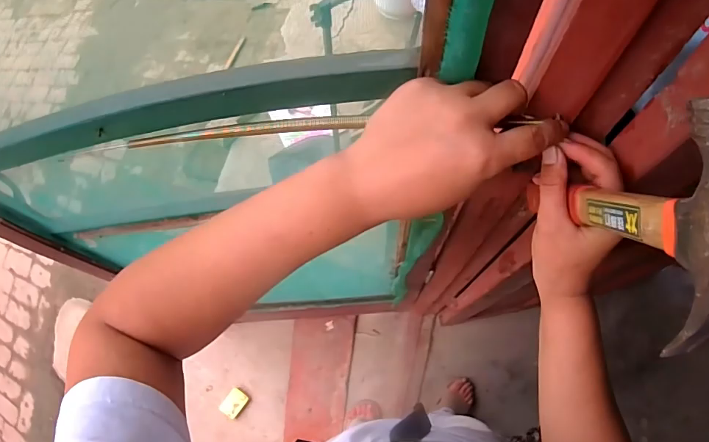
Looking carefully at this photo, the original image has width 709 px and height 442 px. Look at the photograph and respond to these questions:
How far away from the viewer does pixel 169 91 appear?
29.7 centimetres

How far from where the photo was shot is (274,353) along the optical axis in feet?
4.915

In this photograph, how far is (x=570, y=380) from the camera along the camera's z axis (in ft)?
1.041

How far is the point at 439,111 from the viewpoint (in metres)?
0.249

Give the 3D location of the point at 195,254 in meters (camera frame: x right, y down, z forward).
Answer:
(-0.102, 0.020, 0.275)

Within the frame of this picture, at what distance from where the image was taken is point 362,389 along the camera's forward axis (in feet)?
4.736

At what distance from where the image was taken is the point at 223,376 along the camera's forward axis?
1.484 metres

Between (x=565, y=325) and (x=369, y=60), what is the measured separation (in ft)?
0.814

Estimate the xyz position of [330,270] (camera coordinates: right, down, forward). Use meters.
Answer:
(-0.054, 0.109, 0.986)

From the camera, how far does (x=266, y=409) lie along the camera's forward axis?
1432 millimetres

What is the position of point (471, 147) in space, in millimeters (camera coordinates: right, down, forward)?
(64, -42, 242)

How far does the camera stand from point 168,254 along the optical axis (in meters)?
0.280

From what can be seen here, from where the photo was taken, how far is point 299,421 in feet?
4.511
